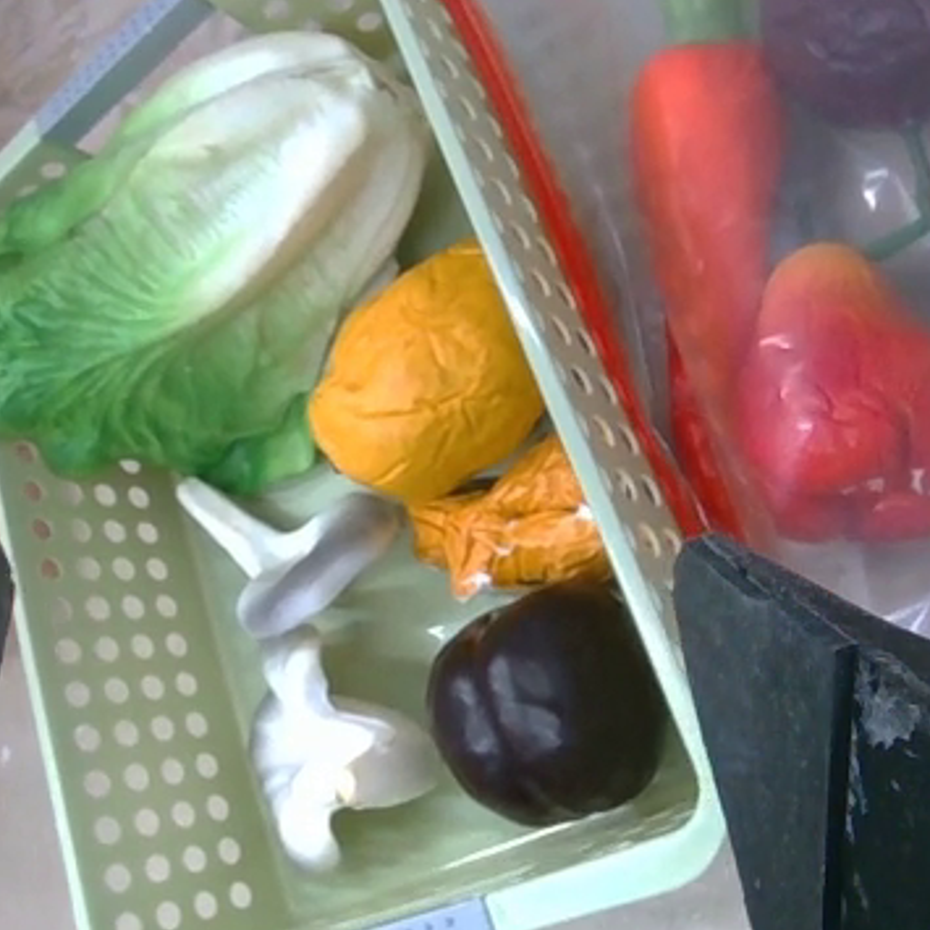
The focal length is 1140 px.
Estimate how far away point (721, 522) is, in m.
0.295
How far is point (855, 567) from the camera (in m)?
0.289
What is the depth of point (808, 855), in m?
0.108
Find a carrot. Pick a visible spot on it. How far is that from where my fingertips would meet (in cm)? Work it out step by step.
Where the fingertips would meet: pixel (339, 557), depth ≈ 15.0 cm
Carrot: pixel (703, 93), depth ≈ 29.3 cm
Ahead = object depth - fingertip depth = 29.3 - 15.0 = 14.3 cm
Right of the fingertips ≈ 9.3 cm
Down from the fingertips ≈ -10.5 cm
Total distance = √(ahead² + right² + down²) = √(14.3² + 9.3² + (-10.5)²) = 20.0 cm
